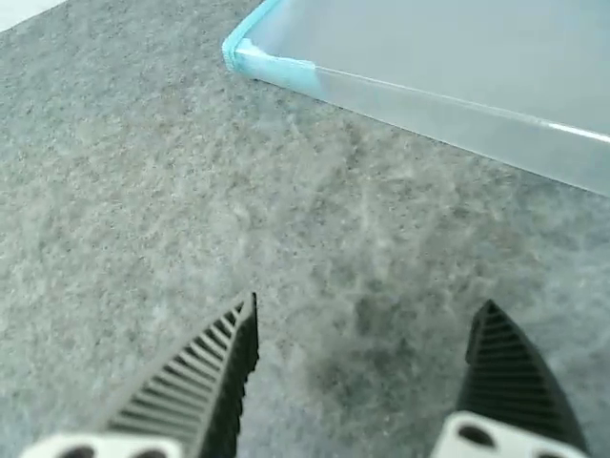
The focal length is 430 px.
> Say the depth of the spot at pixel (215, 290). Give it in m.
Around 0.202 m.
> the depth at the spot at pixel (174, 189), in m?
Around 0.241 m.
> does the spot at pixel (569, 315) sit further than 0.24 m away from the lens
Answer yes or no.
No.
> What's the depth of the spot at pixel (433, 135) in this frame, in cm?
Around 20.8 cm.
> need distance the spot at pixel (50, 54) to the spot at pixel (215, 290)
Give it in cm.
Around 28.2 cm.
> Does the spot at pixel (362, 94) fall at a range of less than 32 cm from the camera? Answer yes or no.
Yes.
